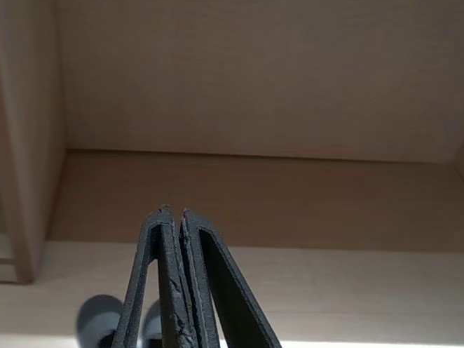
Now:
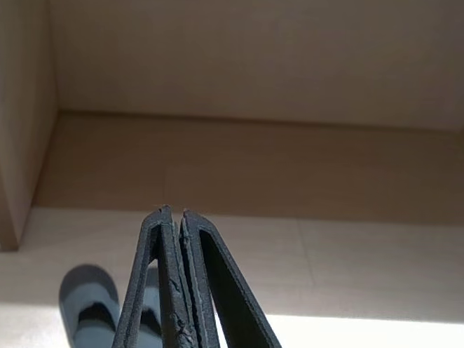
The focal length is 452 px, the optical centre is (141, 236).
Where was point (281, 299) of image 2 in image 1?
[291, 325]
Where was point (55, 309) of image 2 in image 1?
[72, 339]
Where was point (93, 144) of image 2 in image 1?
[102, 181]
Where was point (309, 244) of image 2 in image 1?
[315, 272]
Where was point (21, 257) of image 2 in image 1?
[37, 289]
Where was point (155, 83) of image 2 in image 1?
[161, 123]
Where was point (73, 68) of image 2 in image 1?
[82, 109]
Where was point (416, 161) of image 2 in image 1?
[411, 192]
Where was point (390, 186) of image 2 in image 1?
[388, 216]
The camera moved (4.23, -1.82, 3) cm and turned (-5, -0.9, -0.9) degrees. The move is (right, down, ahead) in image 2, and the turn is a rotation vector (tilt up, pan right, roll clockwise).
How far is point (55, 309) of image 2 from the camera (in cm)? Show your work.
In image 1: (72, 339)
Lens distortion: small
With the camera's turn undone = (72, 339) rotated by (5, 0.9, 0.9) degrees = (79, 297)
Parallax in x = 79 − 55 = 24 px
Pixels from centre = 79 − 141 = -62 px
Depth = (focal length × move right − pixels from centre × move ahead) / parallax = (452 × 4.23 − (-62) × 3) / 24 = (1911.96 − (-186)) / 24 = 2097.96 / 24 = 87.4 cm
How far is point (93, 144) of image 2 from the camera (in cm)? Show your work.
In image 1: (102, 181)
Lens distortion: small
With the camera's turn undone = (102, 181) rotated by (5, 0.9, 0.9) degrees = (110, 140)
Parallax in x = 110 − 93 = 17 px
Pixels from centre = 110 − 141 = -31 px
Depth = (focal length × move right − pixels from centre × move ahead) / parallax = (452 × 4.23 − (-31) × 3) / 17 = (1911.96 − (-93)) / 17 = 2004.96 / 17 = 117.9 cm
